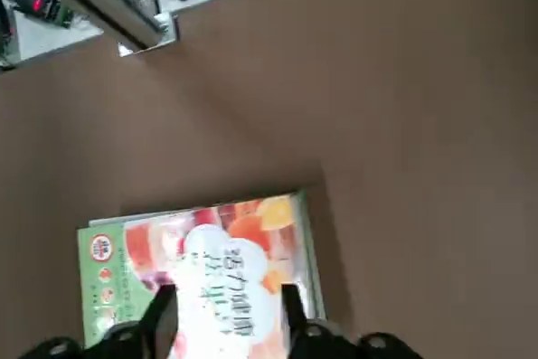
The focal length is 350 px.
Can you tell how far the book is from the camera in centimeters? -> 34.6 cm
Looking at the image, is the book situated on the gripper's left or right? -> Left
